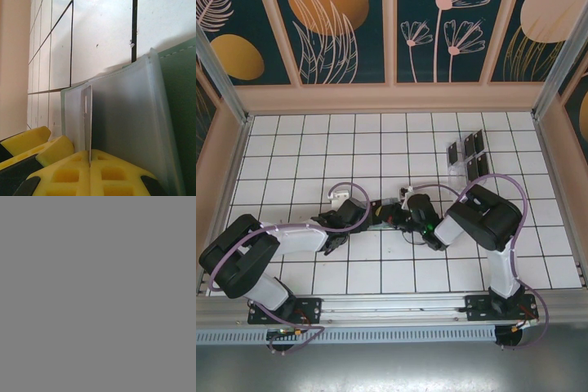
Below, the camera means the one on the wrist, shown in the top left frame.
Which of the surface at (19, 33) and the surface at (188, 99) is at the greater distance from the camera?
The surface at (19, 33).
The surface at (17, 173) or the card holder at (192, 123), farther from camera?
The surface at (17, 173).
is the surface at (58, 77) closer than 40 cm to the camera
Yes or no?
Yes.
